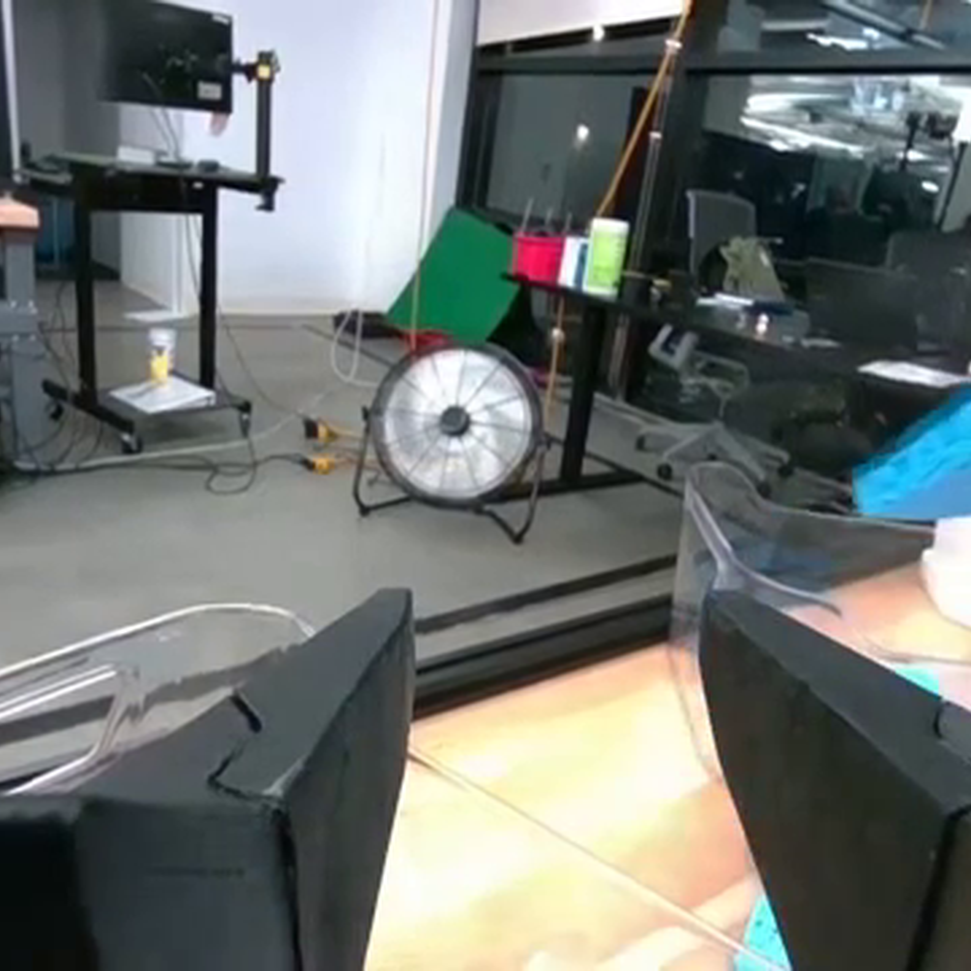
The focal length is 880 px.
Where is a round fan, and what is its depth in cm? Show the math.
Pixel: (454, 416)
Edge pixels: (370, 426), (540, 426)
Apparent span = 540 - 370 = 170 px
Real span: about 47.8 cm
Distance = focal length * real span / apparent span = 880 * 47.8 / 170 = 247.4 cm
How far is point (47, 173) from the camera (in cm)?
242.0
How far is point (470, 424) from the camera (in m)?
2.401
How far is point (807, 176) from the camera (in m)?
3.353
